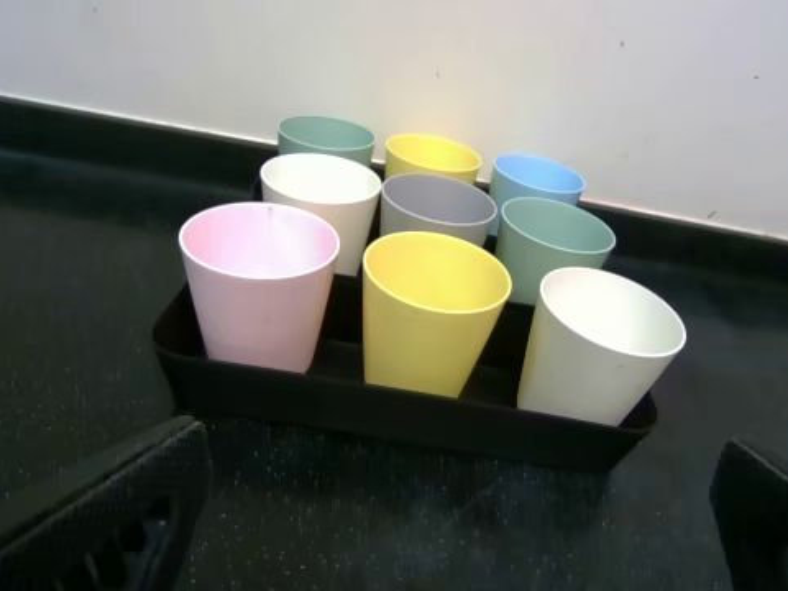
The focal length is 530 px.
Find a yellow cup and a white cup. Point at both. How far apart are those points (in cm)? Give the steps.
Yellow cup: pixel (435, 279), depth ~ 31.2 cm
White cup: pixel (593, 355), depth ~ 24.6 cm
Difference across the image ~ 8.2 cm
Depth difference = 31.2 - 24.6 = 6.6 cm
Distance = sqrt(difference across the image**2 + depth difference**2) = sqrt(8.2**2 + 6.6**2) = 10.5 cm
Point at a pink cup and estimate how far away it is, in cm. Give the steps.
Pixel: (260, 247)
Edges: (241, 363), (264, 204)
Span in the image = sqrt((264 - 241)**2 + (363 - 204)**2) = 161 px
Physical span ~ 8.8 cm
Depth = focal length * physical span / span in the image = 530 * 8.8 / 161 = 29.0 cm
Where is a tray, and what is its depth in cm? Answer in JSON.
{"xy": [325, 399], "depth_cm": 26.7}
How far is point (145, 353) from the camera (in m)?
0.305
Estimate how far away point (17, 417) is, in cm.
25.3
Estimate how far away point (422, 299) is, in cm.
31.7
